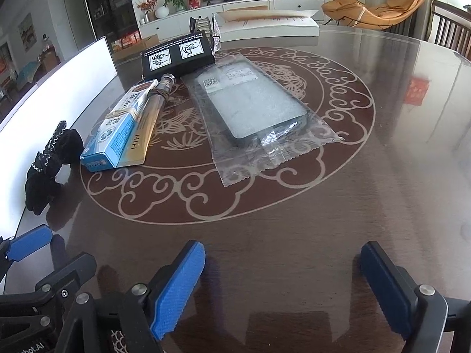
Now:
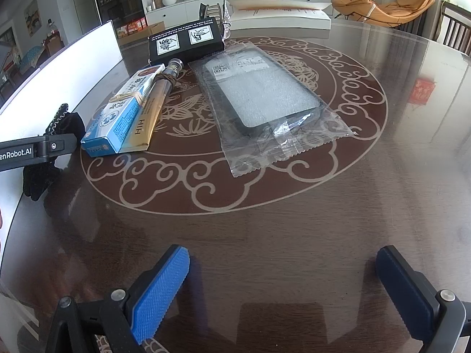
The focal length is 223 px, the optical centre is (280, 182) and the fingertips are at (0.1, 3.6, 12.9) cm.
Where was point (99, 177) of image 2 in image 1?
[99, 190]
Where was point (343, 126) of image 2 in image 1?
[330, 132]
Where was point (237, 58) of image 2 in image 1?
[227, 70]
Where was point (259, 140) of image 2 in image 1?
[248, 150]
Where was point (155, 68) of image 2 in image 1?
[149, 84]
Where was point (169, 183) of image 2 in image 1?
[165, 195]
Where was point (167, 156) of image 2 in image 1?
[162, 169]
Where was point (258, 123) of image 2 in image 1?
[246, 134]
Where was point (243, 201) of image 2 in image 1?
[234, 209]
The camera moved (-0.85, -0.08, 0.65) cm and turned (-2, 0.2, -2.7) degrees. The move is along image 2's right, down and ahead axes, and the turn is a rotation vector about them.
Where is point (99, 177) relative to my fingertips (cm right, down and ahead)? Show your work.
Match in image 1: (99, 190)
Lens distortion: too large to triangulate
Depth by eye ≈ 14.9 cm
Right of the camera ≈ -15.9 cm
Down from the camera ≈ -0.5 cm
From the fingertips = (right, down, depth) - fingertips = (-15.9, -0.5, 14.9) - (0.1, 3.6, 12.9) = (-16.0, -4.1, 2.0) cm
Between the fingers? no
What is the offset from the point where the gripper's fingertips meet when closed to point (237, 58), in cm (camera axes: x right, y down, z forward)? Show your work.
Match in image 1: (227, 70)
Lens distortion: too large to triangulate
Depth by eye ≈ 23.6 cm
Right of the camera ≈ -5.1 cm
Down from the camera ≈ -15.0 cm
From the fingertips = (right, down, depth) - fingertips = (-5.1, -15.0, 23.6) - (0.1, 3.6, 12.9) = (-5.2, -18.6, 10.7) cm
Between the fingers? no
